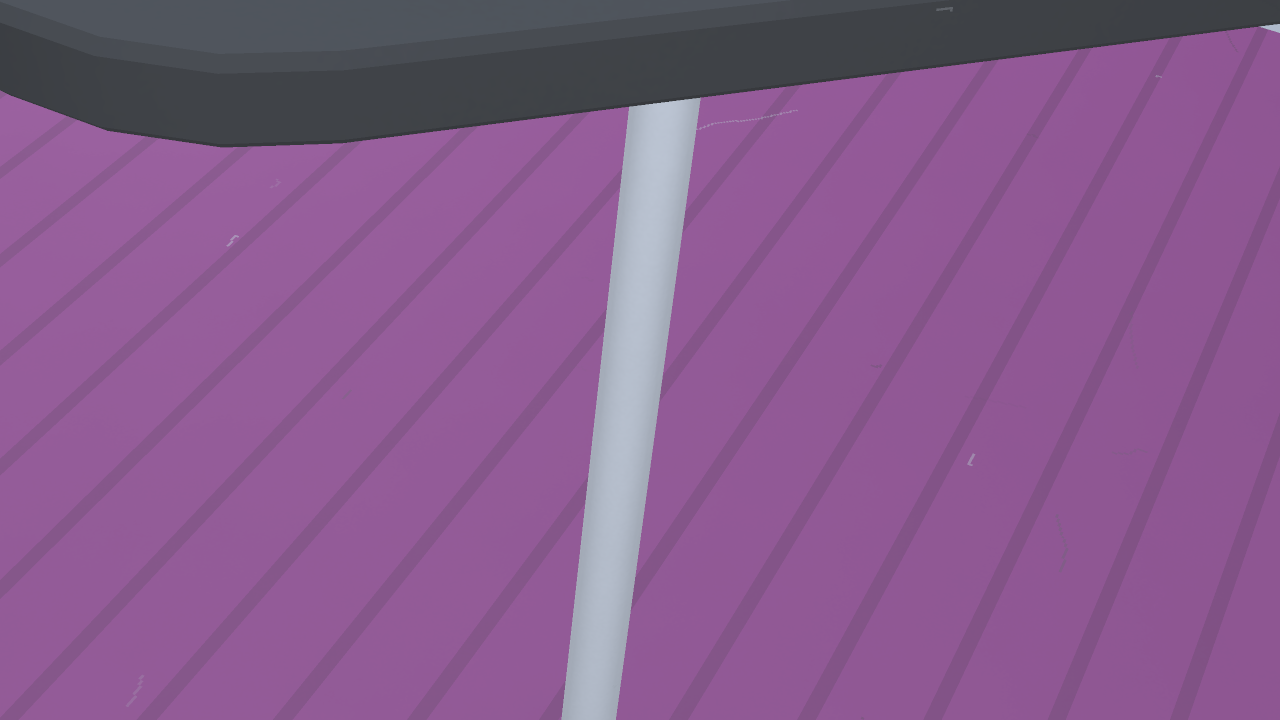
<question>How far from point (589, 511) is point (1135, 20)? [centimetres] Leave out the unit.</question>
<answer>17.3</answer>
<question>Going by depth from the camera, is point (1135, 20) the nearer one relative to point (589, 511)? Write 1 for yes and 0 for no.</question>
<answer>1</answer>
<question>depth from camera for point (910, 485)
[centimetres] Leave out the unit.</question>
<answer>55.5</answer>
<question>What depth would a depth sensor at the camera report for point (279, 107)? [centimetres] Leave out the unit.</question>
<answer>15.0</answer>
